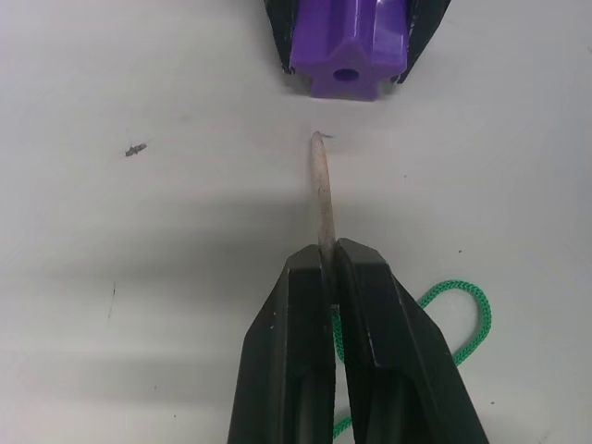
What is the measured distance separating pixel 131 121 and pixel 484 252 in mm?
124

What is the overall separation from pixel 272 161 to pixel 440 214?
2.22 inches

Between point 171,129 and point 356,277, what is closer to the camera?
point 356,277

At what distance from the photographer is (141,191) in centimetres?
11.9

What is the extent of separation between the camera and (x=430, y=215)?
0.116 metres

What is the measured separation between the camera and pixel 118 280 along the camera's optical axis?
0.115 m

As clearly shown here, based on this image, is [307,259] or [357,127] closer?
[307,259]

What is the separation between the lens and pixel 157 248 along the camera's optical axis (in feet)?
0.379

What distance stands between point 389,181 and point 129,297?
0.090 m

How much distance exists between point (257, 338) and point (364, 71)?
0.263 ft

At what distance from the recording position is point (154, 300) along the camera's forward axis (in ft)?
0.370

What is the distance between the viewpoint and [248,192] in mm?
116

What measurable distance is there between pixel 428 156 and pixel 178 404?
0.110m

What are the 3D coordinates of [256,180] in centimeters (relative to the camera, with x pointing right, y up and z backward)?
(-1.3, 1.3, -11.7)

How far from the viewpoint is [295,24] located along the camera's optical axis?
103 millimetres

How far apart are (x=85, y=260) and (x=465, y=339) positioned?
123 millimetres

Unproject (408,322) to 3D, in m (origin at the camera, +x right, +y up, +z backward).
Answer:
(0.020, -0.018, -0.065)

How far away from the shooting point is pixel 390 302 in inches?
2.68

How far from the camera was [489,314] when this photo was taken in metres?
0.111

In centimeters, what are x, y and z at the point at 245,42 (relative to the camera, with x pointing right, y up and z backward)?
(-1.7, 6.2, -12.6)

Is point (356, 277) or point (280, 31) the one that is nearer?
point (356, 277)
